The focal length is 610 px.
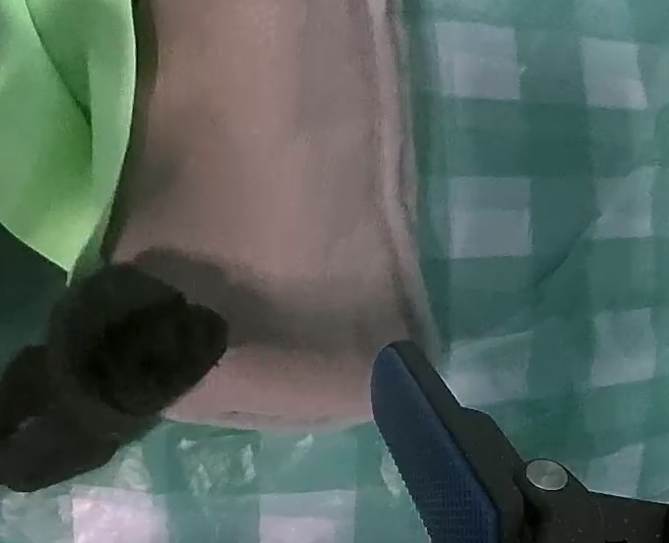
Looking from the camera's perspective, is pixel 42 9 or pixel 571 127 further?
pixel 571 127

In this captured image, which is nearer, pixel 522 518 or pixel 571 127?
pixel 522 518

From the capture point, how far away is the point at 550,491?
0.081 metres

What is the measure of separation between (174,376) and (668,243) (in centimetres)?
22.0

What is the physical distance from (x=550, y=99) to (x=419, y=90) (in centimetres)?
5.9

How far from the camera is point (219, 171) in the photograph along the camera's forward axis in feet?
0.529

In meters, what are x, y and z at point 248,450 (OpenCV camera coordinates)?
(-0.028, 0.065, 0.212)

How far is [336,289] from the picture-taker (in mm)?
185

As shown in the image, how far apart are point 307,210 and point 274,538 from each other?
0.417ft

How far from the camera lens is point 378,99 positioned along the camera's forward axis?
0.589 ft

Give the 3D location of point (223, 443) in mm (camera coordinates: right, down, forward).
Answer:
(-37, 62, 211)

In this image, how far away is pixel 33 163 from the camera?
163 millimetres

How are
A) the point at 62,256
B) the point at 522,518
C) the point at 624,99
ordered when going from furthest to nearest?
the point at 624,99
the point at 62,256
the point at 522,518

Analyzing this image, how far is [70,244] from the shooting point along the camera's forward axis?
0.175 meters

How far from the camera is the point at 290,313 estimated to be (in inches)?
7.17

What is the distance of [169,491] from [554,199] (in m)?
0.184

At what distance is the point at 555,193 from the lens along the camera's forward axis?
0.769 ft
